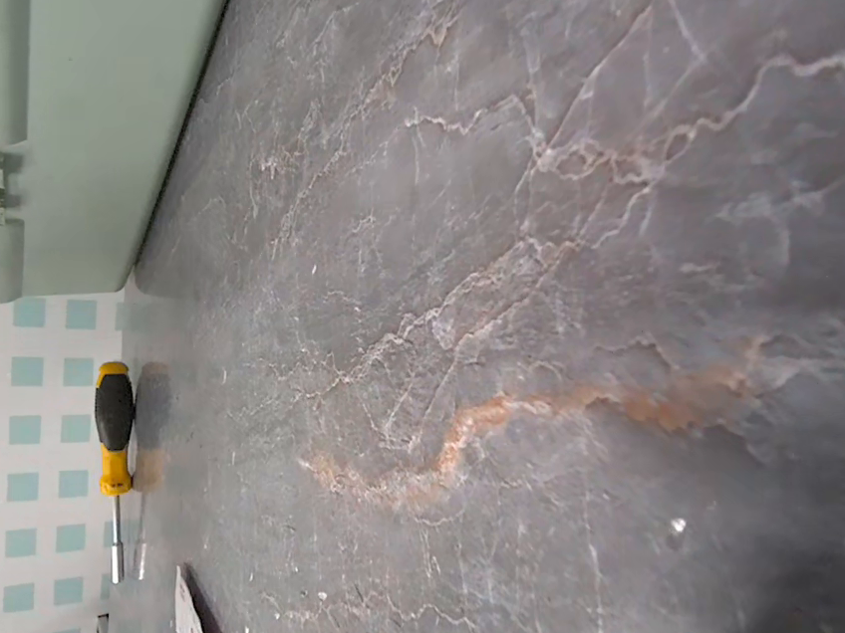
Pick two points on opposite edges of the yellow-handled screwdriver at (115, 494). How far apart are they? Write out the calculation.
True size ≈ 20.1 cm
Edge pixels: (115, 361), (115, 583)
Size in pixels = 583 − 361 = 222 px
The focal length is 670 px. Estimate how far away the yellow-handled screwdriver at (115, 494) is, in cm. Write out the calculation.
Distance = focal length × true size ÷ size in pixels = 670 × 20.1 ÷ 222 = 60.7 cm
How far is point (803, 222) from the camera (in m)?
0.090
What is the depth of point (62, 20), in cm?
31.8
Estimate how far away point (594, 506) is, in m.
0.121
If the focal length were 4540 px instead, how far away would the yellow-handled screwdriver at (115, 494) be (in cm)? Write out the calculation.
Distance = focal length × true size ÷ size in pixels = 4540 × 20.1 ÷ 222 = 411.1 cm
